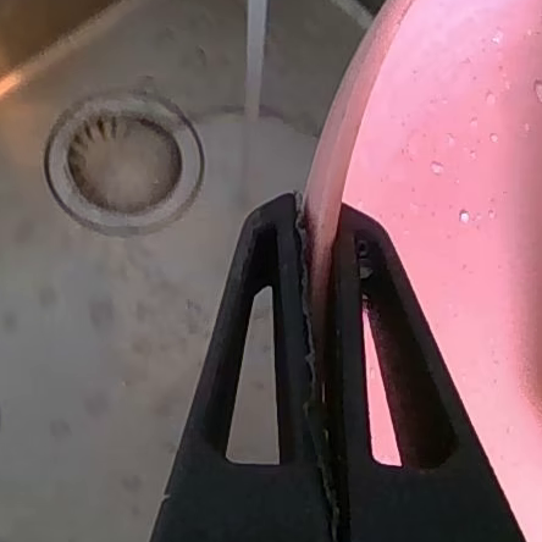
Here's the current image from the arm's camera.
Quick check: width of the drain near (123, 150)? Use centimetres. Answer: 12 centimetres wide.
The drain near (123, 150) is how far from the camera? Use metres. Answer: Around 0.62 metres.
